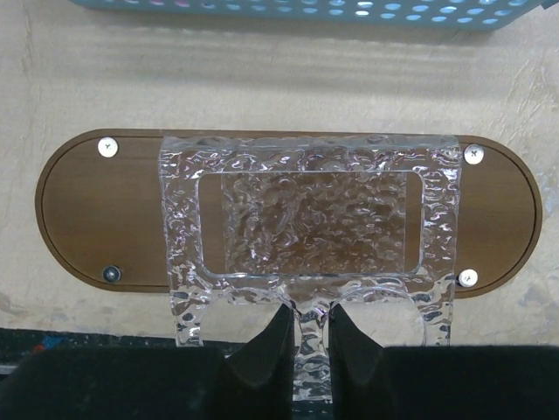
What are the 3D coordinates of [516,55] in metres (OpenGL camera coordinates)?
(0.152, 0.099, -0.228)

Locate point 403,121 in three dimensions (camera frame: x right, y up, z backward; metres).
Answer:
(0.081, 0.058, -0.242)

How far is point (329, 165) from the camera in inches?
4.86

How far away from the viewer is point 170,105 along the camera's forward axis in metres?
0.257

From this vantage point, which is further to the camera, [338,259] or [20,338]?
[20,338]

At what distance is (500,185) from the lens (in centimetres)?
21.4

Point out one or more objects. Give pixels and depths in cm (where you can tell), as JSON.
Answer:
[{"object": "dark-brown oval tray", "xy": [95, 214], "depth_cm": 24.4}, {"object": "clear rippled plastic holder", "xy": [308, 210]}]

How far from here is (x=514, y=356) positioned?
0.104 feet

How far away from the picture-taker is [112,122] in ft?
0.860

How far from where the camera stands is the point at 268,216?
0.422 feet

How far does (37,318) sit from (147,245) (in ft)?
0.379

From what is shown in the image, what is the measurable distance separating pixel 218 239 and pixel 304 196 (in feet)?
0.106

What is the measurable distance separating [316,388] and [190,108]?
190 mm

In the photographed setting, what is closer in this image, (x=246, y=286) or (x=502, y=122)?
(x=246, y=286)

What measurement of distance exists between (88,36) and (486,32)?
0.255 m

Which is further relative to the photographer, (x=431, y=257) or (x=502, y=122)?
(x=502, y=122)

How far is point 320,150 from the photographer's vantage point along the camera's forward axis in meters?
0.123

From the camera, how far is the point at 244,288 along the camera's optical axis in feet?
0.442
